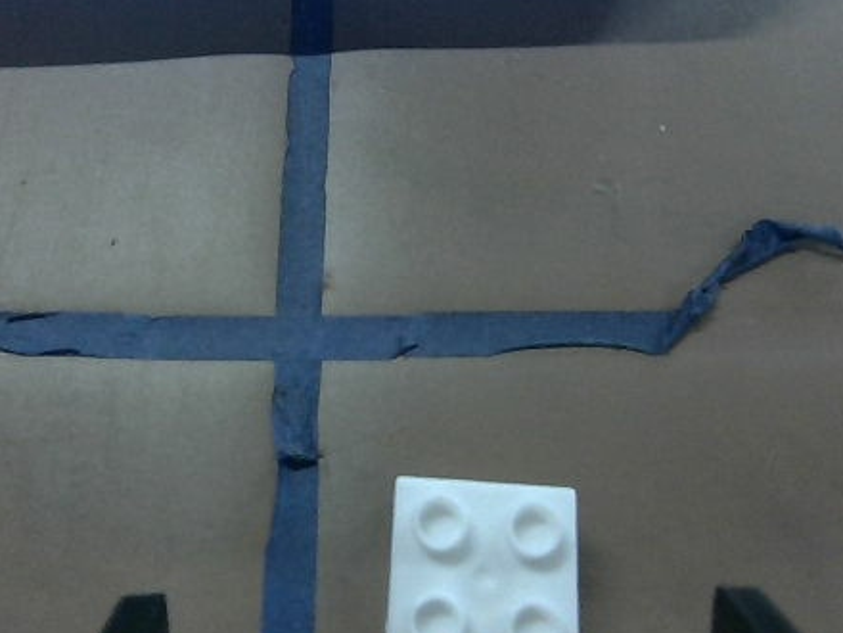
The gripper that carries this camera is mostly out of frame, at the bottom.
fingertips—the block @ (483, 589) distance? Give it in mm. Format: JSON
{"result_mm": 14}
